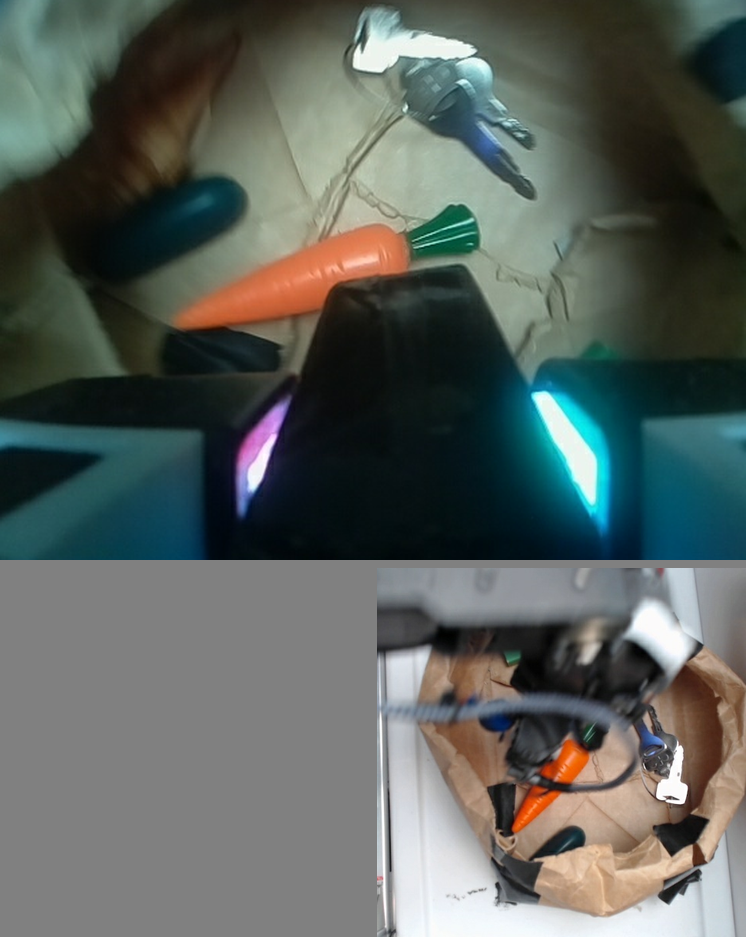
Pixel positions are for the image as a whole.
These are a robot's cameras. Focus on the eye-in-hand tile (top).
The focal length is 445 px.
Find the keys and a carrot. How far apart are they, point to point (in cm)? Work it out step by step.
Keys: pixel (437, 85), depth ~ 19.5 cm
Carrot: pixel (309, 276), depth ~ 17.7 cm
Offset across the image ~ 9.9 cm
Depth offset = 19.5 - 17.7 = 1.8 cm
Distance = sqrt(offset across the image**2 + depth offset**2) = sqrt(9.9**2 + 1.8**2) = 10.1 cm
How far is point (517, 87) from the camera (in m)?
0.195
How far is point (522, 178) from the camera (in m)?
0.200
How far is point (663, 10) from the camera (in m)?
0.111
